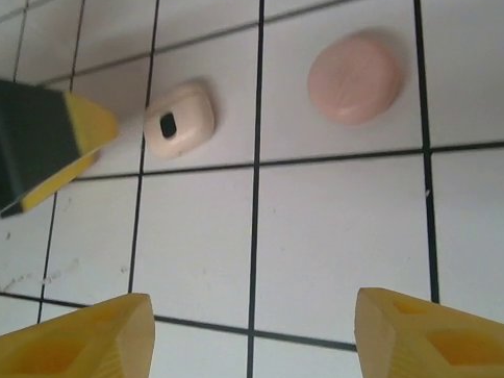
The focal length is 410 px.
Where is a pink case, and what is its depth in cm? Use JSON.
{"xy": [356, 77], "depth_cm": 21.7}
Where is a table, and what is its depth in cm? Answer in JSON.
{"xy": [349, 241], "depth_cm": 22.2}
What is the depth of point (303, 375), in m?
0.22
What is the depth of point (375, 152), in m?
0.23
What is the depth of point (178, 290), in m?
0.27
